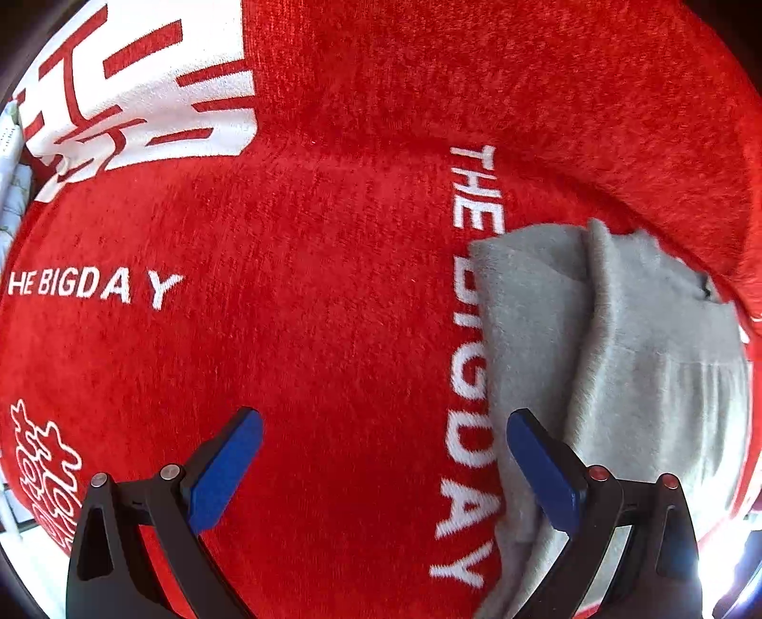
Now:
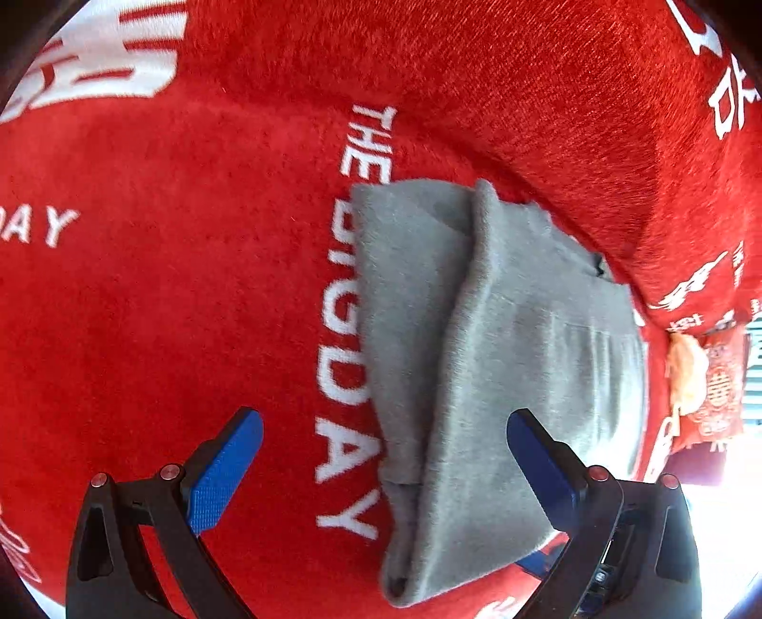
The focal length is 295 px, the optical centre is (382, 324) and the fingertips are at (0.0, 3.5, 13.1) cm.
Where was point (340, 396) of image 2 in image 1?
[466, 459]
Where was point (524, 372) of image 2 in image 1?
[639, 424]
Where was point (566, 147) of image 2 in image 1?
[666, 169]
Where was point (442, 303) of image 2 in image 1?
[566, 363]
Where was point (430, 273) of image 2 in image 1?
[554, 332]
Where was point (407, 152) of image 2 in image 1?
[516, 195]
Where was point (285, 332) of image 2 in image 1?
[413, 398]
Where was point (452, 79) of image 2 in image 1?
[546, 112]
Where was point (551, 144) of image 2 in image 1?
[651, 167]
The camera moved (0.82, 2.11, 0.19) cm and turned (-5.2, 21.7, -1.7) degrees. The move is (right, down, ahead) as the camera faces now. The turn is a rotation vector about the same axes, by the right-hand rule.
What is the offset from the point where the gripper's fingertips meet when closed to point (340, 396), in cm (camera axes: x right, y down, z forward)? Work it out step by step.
Same point in image 1: (466, 459)
Lens distortion: too large to triangulate
Estimated depth ≈ 15.1 cm
Right of the camera = (x - centre x) · depth / focal length = (340 - 382) · 15.1 / 295 = -2.1 cm
Down from the camera = (y - centre y) · depth / focal length = (396 - 324) · 15.1 / 295 = 3.7 cm
From the fingertips = (right, down, depth) - fingertips = (-2.1, 3.7, 15.1) - (0.0, 3.5, 13.1) = (-2.1, 0.2, 2.0) cm
If I closed now, would that point be between the fingertips? no
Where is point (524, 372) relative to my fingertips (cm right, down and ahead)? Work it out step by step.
Same point in image 1: (639, 424)
Lens distortion: too large to triangulate
Estimated depth ≈ 18.3 cm
Right of the camera ≈ 9.7 cm
Down from the camera ≈ 3.3 cm
From the fingertips = (right, down, depth) - fingertips = (9.7, 3.3, 18.3) - (0.0, 3.5, 13.1) = (9.7, -0.2, 5.2) cm
If I closed now, would that point be between the fingertips? no
